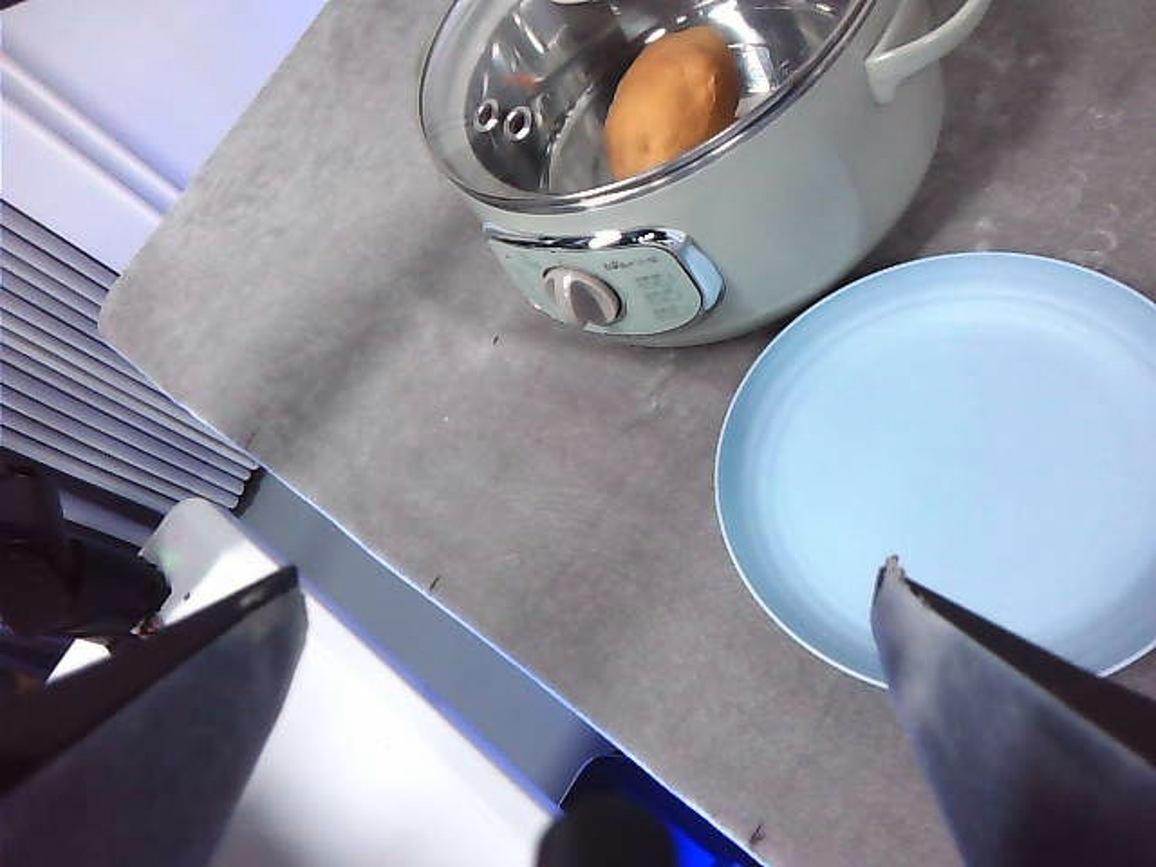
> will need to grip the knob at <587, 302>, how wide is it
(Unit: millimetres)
39 mm.
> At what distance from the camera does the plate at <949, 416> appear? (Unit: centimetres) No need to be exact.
37 cm.
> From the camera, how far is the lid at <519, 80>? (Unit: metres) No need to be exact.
0.47 m.
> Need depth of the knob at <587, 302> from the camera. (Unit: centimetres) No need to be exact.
39 cm.
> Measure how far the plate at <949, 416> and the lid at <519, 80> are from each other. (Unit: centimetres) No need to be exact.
30 cm.
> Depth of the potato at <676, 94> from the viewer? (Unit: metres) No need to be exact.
0.39 m.
